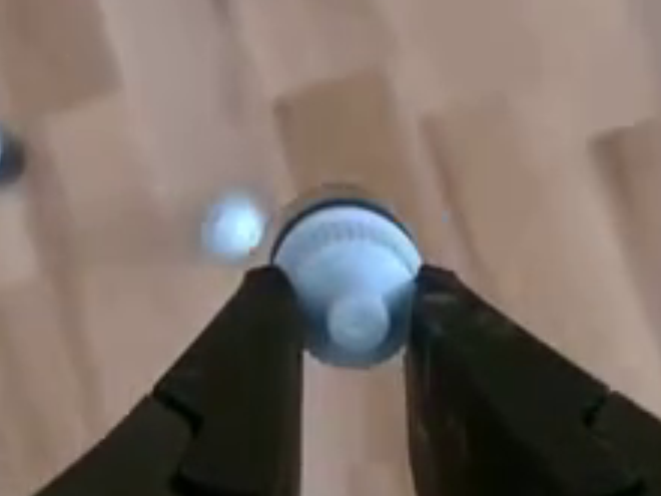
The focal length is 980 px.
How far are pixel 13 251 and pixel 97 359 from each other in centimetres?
4.5

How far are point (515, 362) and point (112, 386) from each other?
0.810ft

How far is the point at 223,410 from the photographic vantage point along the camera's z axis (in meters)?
0.07

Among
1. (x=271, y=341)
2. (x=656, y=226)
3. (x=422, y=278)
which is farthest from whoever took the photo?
(x=656, y=226)

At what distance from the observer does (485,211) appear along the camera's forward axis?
0.31 m

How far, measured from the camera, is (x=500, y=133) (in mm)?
310

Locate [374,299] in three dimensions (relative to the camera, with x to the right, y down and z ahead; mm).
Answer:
(4, 5, 105)

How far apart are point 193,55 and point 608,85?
13.2cm

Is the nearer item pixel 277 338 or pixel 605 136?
pixel 277 338

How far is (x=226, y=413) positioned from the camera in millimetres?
73

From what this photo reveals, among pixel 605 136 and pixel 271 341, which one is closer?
pixel 271 341

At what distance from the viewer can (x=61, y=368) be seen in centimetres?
31.2

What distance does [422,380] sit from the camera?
0.09 metres

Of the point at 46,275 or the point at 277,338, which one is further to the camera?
the point at 46,275

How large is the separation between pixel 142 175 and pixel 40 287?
0.05 m

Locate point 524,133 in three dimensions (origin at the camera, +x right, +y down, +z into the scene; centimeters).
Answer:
(6.1, -3.6, 30.9)

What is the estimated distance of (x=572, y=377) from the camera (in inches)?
3.16

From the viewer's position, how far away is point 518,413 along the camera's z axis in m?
0.07

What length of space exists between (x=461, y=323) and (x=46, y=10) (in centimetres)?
25.9

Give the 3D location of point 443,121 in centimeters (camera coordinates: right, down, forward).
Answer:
(3.5, -4.0, 31.0)

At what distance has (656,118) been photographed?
309mm

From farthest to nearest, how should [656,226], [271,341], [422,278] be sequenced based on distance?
[656,226] > [422,278] > [271,341]

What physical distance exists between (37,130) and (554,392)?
0.870ft
